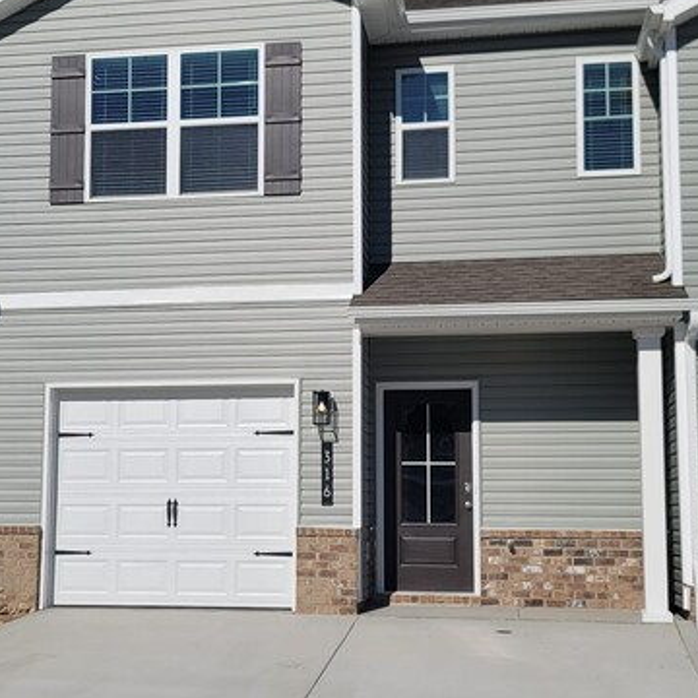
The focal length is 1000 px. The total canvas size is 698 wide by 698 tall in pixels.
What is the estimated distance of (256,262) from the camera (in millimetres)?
9704

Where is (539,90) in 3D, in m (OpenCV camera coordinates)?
(2.00, -2.71, 10.58)

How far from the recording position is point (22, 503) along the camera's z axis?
9.70 m

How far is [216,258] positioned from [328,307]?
123cm

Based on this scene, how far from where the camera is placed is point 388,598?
9957mm

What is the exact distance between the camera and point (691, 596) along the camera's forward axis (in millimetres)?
9017

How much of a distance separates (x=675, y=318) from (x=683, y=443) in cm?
113

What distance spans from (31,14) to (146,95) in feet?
5.17

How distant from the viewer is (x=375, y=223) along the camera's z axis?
1066 centimetres

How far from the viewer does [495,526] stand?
32.8 feet

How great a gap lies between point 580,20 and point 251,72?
3.44 m

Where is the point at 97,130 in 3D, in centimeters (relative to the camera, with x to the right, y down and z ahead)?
(-255, -221, 1006)

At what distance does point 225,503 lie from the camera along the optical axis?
9538 millimetres

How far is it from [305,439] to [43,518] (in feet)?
8.93

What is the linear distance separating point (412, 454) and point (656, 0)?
5227mm

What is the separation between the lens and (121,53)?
10111mm

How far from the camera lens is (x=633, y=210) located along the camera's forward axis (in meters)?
10.3

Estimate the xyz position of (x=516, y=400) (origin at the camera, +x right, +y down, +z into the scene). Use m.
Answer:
(1.69, 0.52, 10.10)
